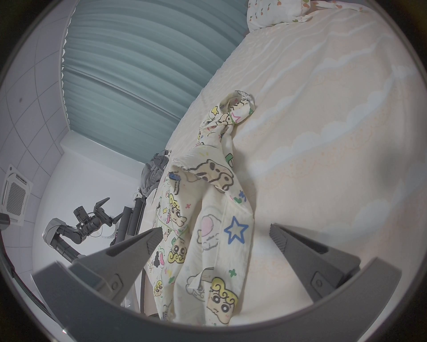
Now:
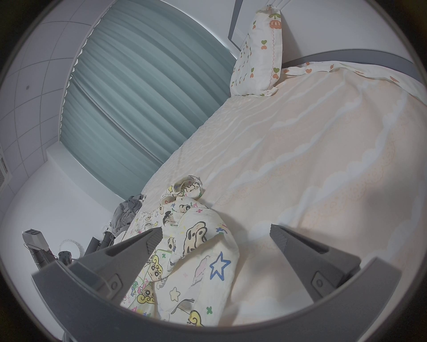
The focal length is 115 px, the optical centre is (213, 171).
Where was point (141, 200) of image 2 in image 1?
[166, 155]
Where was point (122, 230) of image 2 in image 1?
[153, 188]
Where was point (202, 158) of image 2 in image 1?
[242, 80]
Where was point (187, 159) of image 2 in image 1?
[216, 94]
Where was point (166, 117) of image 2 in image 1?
[177, 69]
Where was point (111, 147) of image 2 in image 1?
[125, 116]
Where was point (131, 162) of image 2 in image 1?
[149, 125]
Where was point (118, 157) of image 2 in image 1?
[134, 124]
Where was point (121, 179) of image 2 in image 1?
[142, 146]
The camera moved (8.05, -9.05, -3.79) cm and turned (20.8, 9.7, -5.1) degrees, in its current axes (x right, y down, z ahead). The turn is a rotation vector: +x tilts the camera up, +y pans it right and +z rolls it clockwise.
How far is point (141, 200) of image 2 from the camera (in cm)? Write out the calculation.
In image 1: (166, 155)
Lens distortion: too large to triangulate
Depth by eye ≈ 81.4 cm
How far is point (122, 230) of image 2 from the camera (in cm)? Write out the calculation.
In image 1: (153, 188)
Lens distortion: too large to triangulate
Depth by eye ≈ 62.0 cm
